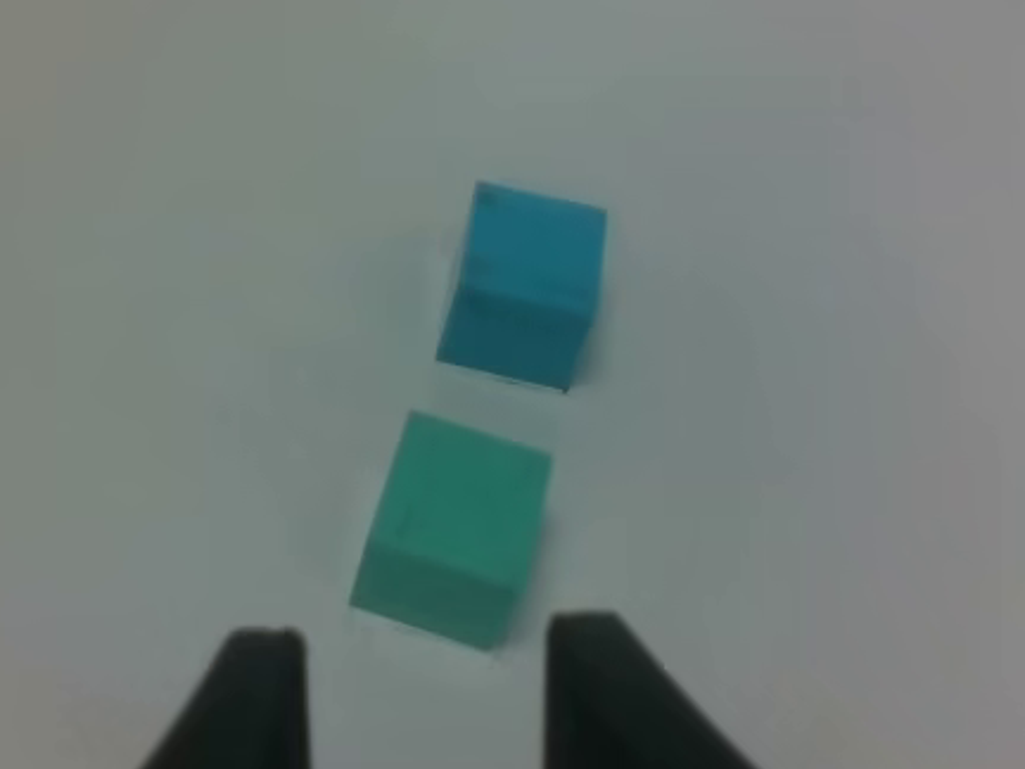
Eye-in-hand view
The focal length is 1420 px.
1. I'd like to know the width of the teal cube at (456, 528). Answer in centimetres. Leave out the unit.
4
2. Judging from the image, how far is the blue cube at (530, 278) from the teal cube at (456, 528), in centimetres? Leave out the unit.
8
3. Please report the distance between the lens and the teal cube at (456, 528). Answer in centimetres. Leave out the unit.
36
